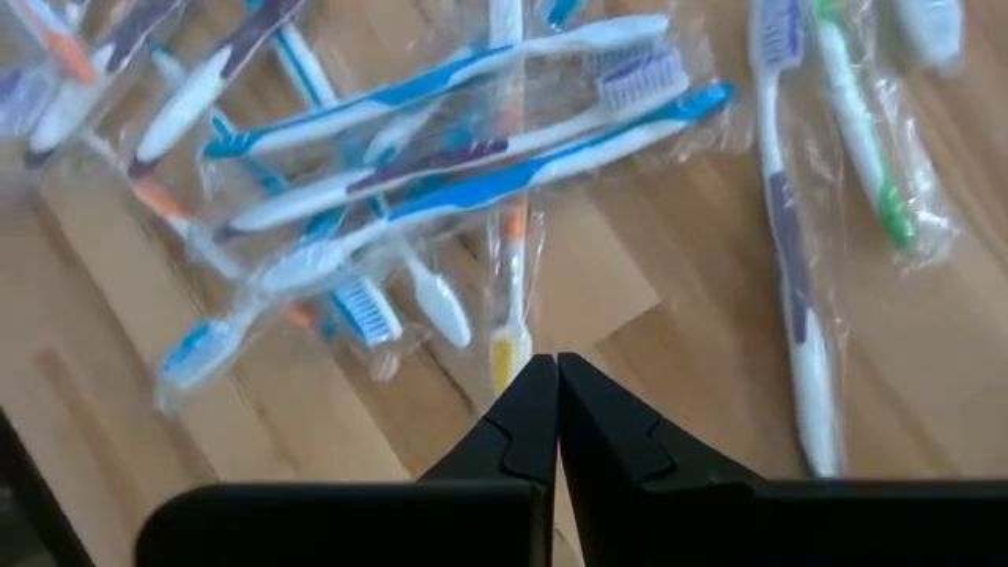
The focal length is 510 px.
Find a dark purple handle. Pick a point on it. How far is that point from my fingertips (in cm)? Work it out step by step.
Where the fingertips would meet: pixel (565, 370), depth ≈ 10.9 cm
Dark purple handle: pixel (785, 222), depth ≈ 17.1 cm
Forward = object depth - fingertip depth = 17.1 - 10.9 = 6.2 cm
Right of the fingertips ≈ 8.0 cm
Down from the fingertips ≈ -3.9 cm
Total distance = √(forward² + right² + down²) = √(6.2² + 8.0² + (-3.9)²) = 10.8 cm
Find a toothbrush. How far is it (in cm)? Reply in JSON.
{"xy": [610, 33], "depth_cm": 17.0}
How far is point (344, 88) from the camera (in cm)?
20.8
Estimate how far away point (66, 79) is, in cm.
22.2
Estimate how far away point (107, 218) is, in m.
0.236
